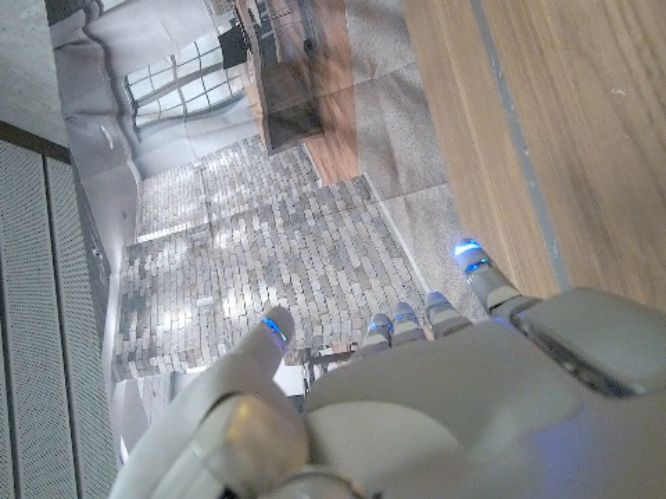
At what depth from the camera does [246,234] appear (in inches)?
25.31

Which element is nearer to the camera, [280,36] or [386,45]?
[386,45]

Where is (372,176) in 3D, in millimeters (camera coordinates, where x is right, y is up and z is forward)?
(74, 124, 585)

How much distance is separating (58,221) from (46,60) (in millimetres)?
637

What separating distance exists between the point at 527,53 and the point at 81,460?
71.21 inches

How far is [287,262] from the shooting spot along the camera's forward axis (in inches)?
24.32

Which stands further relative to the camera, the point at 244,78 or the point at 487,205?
the point at 244,78

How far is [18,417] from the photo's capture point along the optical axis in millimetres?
1076

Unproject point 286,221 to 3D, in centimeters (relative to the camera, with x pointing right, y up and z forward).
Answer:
(-9.4, 5.2, 62.3)

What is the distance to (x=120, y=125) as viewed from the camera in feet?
2.394

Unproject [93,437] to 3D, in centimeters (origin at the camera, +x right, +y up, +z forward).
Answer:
(-101.9, -73.6, 125.5)

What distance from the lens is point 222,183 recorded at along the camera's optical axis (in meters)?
0.666

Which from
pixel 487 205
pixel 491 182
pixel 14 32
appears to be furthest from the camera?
pixel 14 32

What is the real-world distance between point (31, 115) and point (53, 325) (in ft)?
2.746

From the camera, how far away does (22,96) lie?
1.227m

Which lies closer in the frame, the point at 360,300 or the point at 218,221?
the point at 360,300

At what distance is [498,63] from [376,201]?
330 mm

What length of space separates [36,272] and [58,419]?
0.565 meters

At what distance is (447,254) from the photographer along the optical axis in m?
0.546

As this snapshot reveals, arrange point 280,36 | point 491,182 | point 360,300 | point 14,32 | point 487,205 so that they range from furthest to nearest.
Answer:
point 14,32
point 280,36
point 360,300
point 487,205
point 491,182

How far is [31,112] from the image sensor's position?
51.86 inches

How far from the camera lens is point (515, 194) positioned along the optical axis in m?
0.284

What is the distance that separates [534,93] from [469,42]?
127 millimetres
